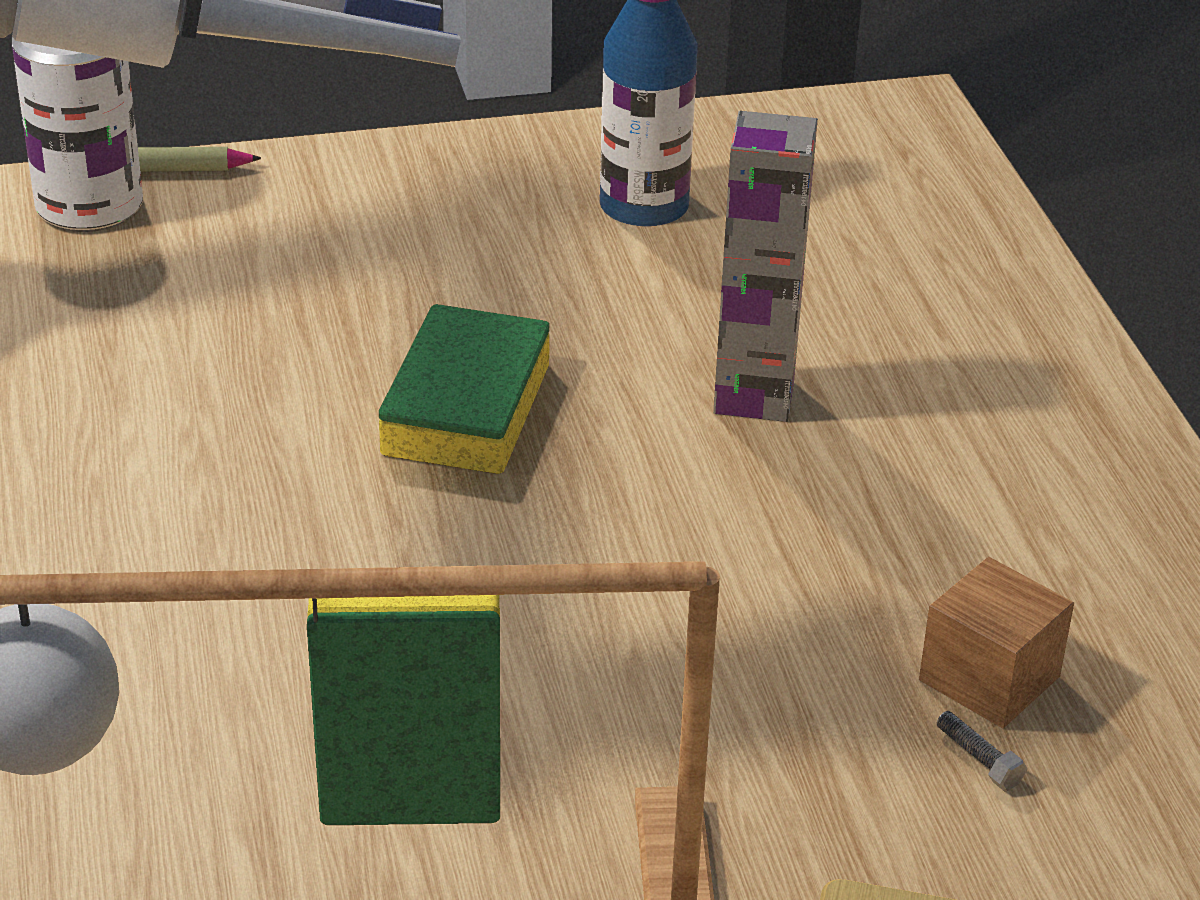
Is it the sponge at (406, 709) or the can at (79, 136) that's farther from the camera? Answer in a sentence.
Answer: That would be the can.
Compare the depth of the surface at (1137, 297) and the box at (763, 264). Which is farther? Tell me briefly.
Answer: Farther: the surface at (1137, 297)
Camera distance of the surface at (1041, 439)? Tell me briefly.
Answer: Roughly 1.34 metres from the viewpoint.
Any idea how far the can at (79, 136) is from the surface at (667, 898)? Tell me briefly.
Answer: Somewhere around 0.64 metres.
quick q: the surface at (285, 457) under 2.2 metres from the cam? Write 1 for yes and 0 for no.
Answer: 1
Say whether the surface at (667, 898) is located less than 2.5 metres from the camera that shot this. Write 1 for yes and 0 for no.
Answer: 1
